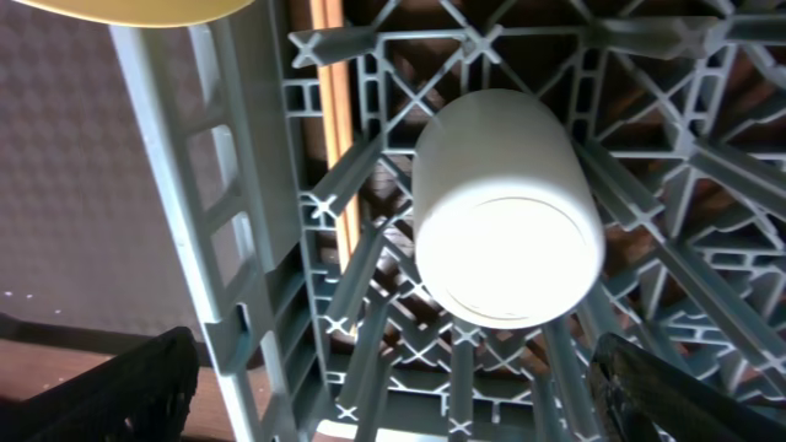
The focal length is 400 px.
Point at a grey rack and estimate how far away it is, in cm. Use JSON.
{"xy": [361, 388], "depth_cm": 19.9}
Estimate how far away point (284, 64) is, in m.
0.20
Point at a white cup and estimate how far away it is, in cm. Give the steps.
Location: (509, 227)
Edge pixels: (415, 238), (585, 182)
Apparent size = sqrt((585 - 415)^2 + (238 - 182)^2) = 179 px
Physical size ≈ 5.5 cm
Distance = focal length * physical size / apparent size = 400 * 5.5 / 179 = 12.3 cm
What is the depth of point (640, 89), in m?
0.18
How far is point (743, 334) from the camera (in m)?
0.15
